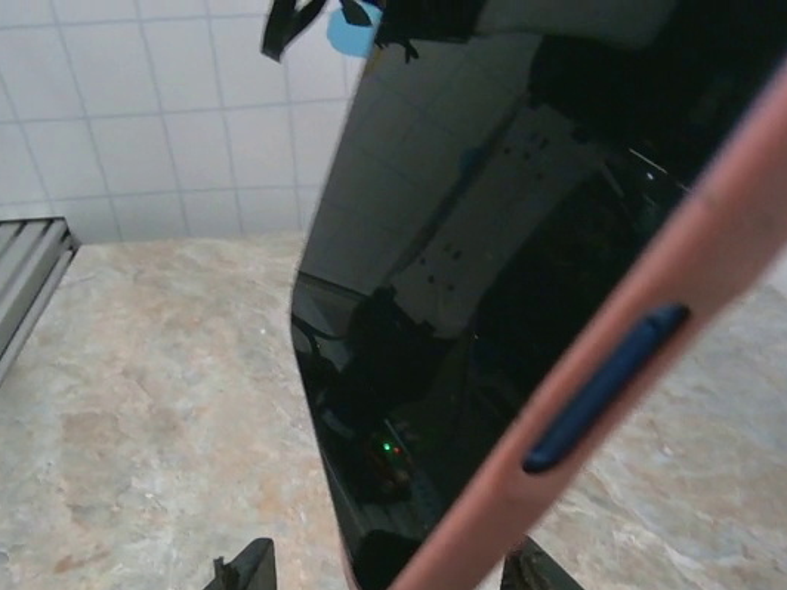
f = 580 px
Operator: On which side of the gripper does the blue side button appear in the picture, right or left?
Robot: Right
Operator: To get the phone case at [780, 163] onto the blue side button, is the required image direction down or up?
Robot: Down
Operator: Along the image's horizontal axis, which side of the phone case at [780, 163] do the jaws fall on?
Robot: Left
